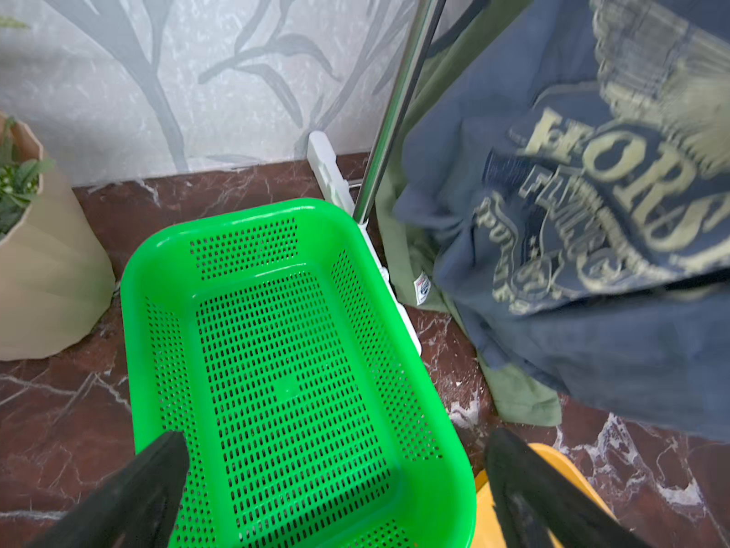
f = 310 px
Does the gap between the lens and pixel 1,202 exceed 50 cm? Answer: nope
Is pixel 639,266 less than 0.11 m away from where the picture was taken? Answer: nope
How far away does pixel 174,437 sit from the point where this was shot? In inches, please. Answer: 3 in
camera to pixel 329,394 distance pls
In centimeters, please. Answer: 38 cm
